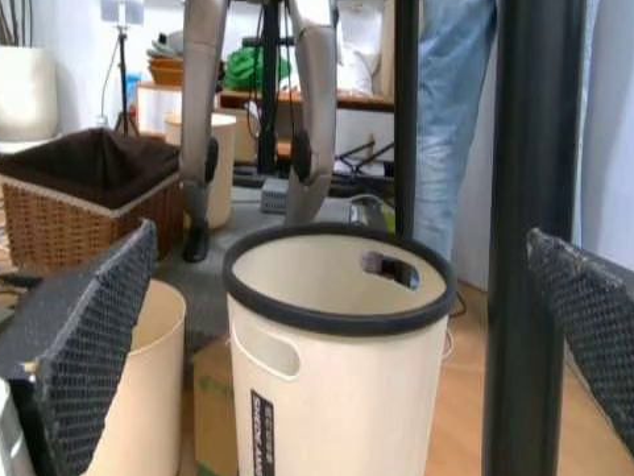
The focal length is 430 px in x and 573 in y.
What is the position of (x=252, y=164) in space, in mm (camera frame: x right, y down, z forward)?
(-316, -275, 2090)

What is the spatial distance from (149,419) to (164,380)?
0.168 feet

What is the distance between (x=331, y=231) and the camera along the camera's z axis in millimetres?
532

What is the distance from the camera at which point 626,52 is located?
1.04 meters

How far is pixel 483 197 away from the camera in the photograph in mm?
1414

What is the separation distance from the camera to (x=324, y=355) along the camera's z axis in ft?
1.11

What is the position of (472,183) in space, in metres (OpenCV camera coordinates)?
(0.515, -0.136, 1.433)

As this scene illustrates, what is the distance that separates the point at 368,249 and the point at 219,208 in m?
1.00

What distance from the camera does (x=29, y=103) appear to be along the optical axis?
232.4cm

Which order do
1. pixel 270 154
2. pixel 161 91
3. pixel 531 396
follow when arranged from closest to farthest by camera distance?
pixel 531 396 < pixel 270 154 < pixel 161 91

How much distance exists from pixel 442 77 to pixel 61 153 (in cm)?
104.5

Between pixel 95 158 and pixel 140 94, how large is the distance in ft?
3.83

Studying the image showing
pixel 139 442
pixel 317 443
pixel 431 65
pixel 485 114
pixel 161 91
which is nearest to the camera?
pixel 317 443

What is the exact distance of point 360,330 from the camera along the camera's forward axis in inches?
12.92

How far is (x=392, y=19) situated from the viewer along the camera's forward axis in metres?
2.44

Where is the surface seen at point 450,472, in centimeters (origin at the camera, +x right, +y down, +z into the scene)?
(26.8, 35.3, 87.2)

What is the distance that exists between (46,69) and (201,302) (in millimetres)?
2040

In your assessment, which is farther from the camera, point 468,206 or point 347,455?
point 468,206

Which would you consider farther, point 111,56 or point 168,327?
point 111,56

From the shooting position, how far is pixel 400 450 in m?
0.38

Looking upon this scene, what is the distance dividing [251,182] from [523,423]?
67.06 inches

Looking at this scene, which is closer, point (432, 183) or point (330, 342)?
point (330, 342)

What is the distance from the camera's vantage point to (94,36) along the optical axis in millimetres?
2575
